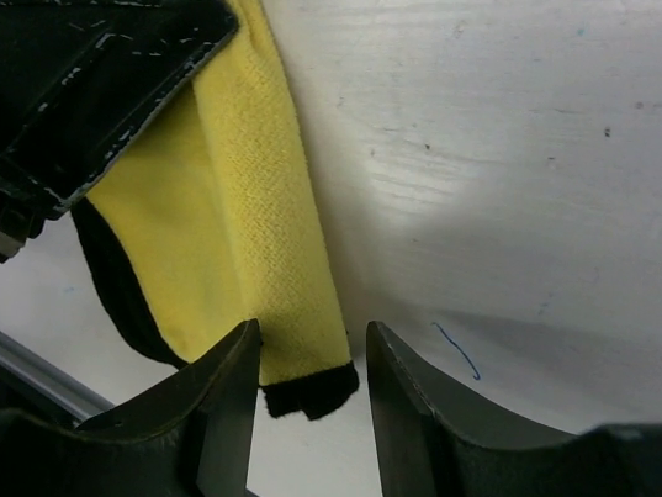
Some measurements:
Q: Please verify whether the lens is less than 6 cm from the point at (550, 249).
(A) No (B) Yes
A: A
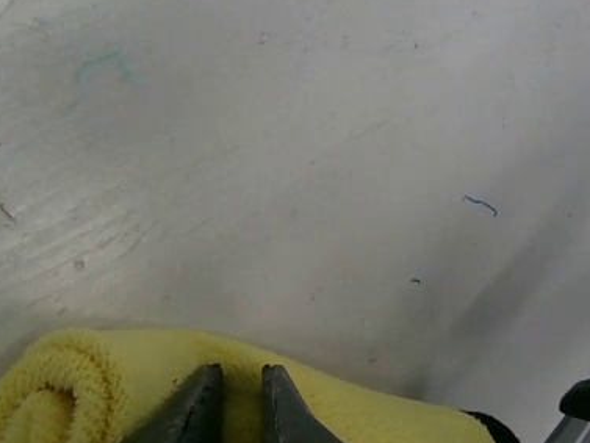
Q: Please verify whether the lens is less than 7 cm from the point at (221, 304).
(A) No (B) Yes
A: A
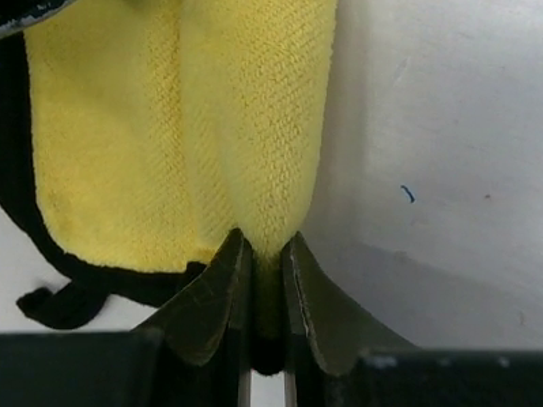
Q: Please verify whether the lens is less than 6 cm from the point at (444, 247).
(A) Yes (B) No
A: B
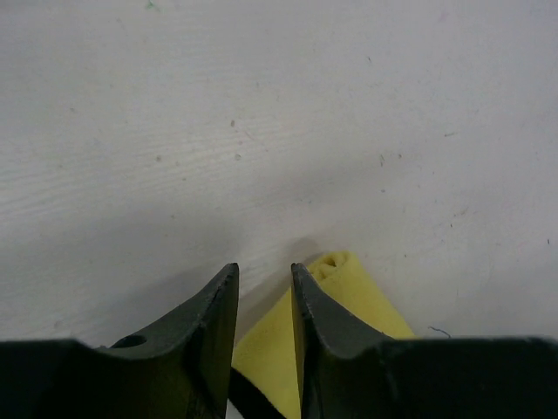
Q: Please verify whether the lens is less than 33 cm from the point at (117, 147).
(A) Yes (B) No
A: A
